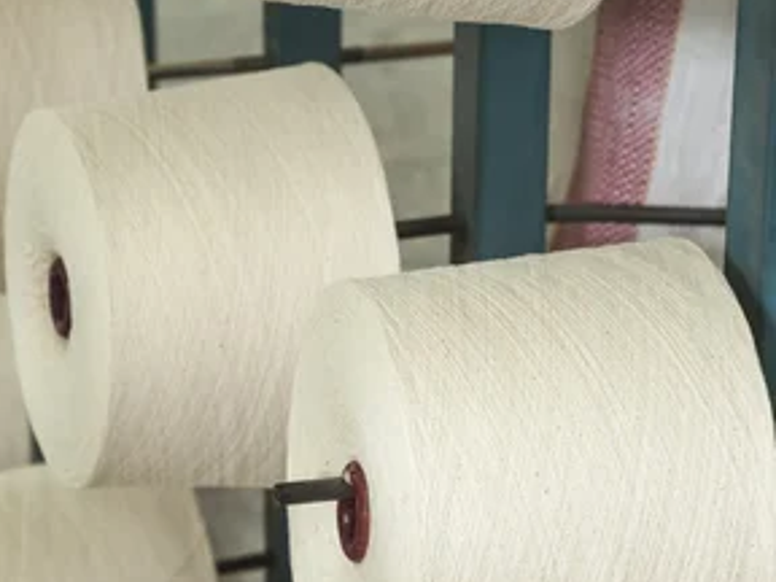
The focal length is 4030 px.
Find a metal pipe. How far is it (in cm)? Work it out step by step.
Location: (262, 63)
Edges: (152, 74), (454, 47)
Size in the image = √((454 − 152)² + (74 − 47)²) = 303 px
Actual size ≈ 17.3 cm
Depth = focal length × actual size ÷ size in the image = 4030 × 17.3 ÷ 303 = 230.1 cm
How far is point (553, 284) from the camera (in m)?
1.627
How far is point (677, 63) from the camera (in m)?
2.085
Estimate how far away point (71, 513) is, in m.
2.254
